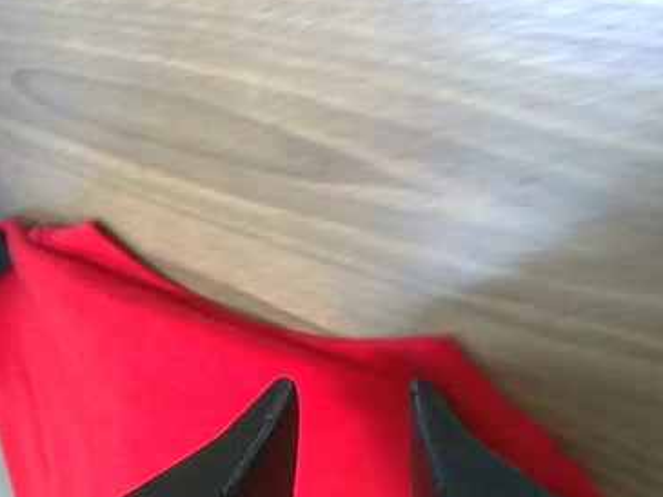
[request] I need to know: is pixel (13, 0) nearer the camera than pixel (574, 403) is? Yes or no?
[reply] No
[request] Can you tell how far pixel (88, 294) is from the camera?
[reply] The camera sees pixel (88, 294) at a depth of 22.8 centimetres.
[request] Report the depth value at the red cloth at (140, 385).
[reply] Seen from the camera, the red cloth at (140, 385) lies at a depth of 22.3 centimetres.
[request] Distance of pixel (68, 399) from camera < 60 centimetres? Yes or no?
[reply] Yes
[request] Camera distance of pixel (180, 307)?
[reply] The distance between the lens and pixel (180, 307) is 20.6 centimetres.
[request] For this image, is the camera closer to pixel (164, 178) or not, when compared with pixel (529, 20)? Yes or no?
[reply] No
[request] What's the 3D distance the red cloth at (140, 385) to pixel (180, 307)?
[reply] The distance from the red cloth at (140, 385) to pixel (180, 307) is 3.5 centimetres.
